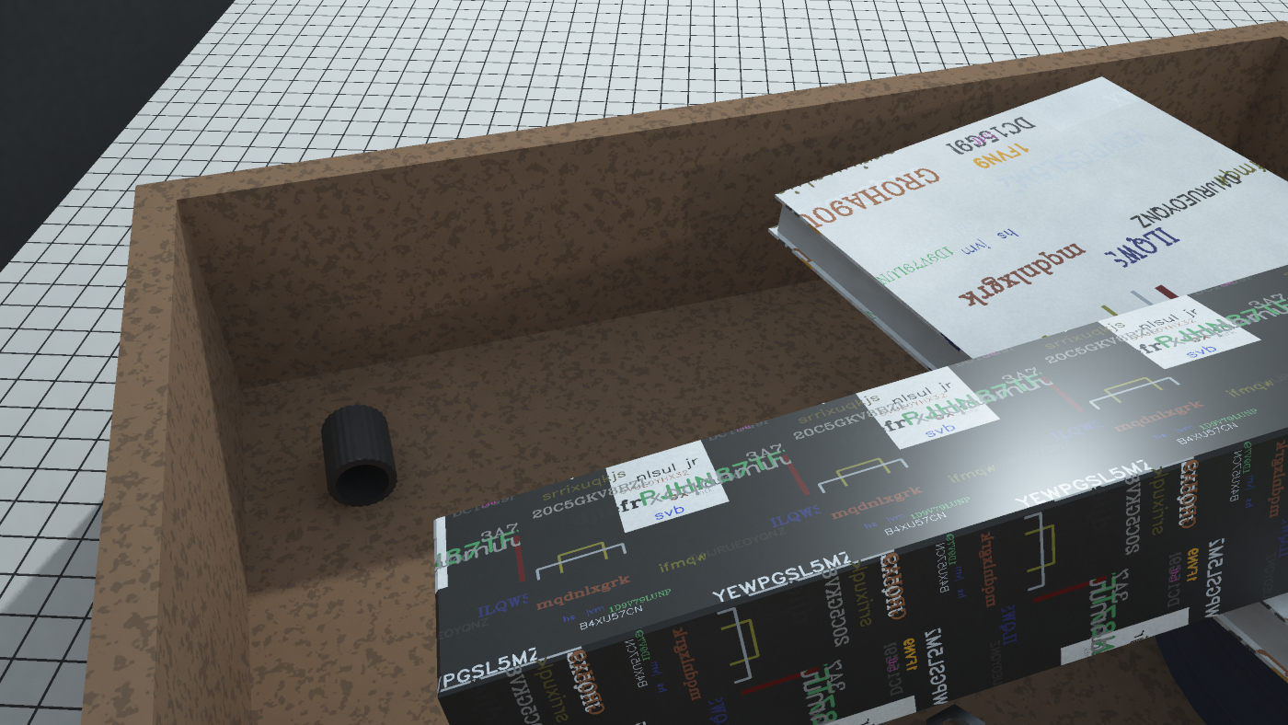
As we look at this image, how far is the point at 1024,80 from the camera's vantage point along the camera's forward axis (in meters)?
0.351

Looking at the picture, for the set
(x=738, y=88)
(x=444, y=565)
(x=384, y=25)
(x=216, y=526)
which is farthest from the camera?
(x=384, y=25)

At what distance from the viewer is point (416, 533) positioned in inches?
11.47

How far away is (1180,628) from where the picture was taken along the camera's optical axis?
25.4 centimetres

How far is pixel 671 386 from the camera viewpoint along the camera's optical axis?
33.8 cm

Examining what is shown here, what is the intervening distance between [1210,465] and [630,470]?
0.104 metres

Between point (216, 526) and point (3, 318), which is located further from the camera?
point (3, 318)

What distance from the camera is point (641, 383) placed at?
0.339 meters

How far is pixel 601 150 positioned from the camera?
31.9 centimetres

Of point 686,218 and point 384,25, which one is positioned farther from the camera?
point 384,25

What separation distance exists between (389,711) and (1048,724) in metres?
0.159

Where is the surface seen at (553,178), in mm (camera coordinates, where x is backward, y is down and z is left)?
(-320, -57, 28)

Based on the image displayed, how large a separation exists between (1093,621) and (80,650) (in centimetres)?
24.1

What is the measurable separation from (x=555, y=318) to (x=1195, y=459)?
22.2 cm

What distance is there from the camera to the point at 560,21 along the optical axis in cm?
56.0

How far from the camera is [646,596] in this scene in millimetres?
174

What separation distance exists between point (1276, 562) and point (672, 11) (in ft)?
1.501

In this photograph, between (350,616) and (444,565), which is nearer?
(444,565)

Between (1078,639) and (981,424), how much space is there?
0.139ft

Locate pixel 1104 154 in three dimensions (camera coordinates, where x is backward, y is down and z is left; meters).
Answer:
(-0.306, -0.062, -0.136)

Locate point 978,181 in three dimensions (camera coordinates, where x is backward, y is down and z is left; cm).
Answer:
(-29.1, -5.1, -9.4)

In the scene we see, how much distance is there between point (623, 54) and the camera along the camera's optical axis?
530mm

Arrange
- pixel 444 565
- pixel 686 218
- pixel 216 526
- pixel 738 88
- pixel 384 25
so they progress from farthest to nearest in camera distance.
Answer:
pixel 384 25 > pixel 738 88 > pixel 686 218 > pixel 216 526 > pixel 444 565
